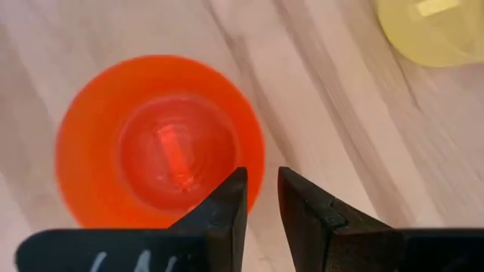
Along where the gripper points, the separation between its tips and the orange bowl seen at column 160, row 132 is 5 centimetres.
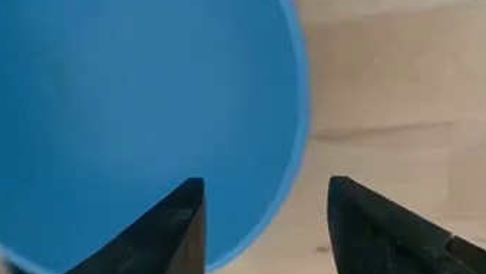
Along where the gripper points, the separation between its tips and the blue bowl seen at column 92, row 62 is 11 centimetres.
